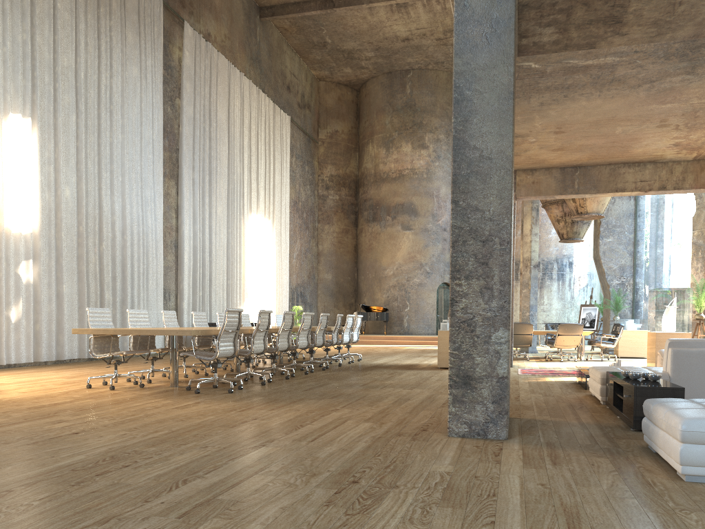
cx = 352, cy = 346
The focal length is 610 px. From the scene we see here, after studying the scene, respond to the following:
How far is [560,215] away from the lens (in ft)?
65.6

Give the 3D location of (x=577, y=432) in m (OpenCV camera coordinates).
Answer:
(1.79, 0.69, 4.81)

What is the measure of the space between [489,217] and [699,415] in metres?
1.96

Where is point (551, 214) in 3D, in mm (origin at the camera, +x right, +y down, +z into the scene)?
(6672, -4425, 20324)

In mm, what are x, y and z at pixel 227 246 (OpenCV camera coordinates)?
(-3797, -3040, 18383)

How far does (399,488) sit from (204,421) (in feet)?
8.31

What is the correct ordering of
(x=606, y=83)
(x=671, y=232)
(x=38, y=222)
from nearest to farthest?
(x=606, y=83) < (x=38, y=222) < (x=671, y=232)

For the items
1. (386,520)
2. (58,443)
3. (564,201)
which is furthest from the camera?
(564,201)

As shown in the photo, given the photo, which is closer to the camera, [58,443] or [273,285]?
[58,443]

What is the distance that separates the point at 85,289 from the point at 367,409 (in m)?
8.48

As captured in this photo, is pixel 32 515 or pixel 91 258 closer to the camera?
pixel 32 515

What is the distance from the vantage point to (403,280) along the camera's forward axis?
85.2ft

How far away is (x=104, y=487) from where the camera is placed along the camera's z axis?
313 cm

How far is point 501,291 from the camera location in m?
4.47

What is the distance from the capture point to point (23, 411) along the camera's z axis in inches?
224

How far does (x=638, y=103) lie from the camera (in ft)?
26.8

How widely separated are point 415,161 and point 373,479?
79.0ft

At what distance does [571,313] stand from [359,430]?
21718mm

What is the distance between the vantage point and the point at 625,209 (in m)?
17.2

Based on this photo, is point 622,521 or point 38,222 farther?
point 38,222

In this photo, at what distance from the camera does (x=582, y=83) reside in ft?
24.7

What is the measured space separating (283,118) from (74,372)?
15.6 meters

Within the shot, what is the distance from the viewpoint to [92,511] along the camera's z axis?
2.74 metres
